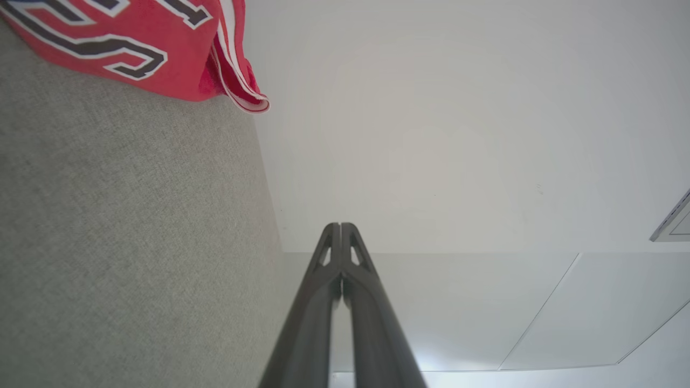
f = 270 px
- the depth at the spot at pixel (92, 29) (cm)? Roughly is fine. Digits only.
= 10
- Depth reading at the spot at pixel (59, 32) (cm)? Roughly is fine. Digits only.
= 9
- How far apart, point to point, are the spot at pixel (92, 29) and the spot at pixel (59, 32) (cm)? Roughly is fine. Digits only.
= 1
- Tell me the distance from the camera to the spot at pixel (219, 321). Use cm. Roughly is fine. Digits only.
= 24
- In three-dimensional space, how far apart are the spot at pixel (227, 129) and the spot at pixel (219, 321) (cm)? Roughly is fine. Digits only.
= 19
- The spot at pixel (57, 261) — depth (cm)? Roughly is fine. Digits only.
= 11
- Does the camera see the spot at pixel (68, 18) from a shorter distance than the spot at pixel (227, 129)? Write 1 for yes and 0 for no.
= 1
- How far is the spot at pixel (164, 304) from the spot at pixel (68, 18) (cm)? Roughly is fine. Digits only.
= 17
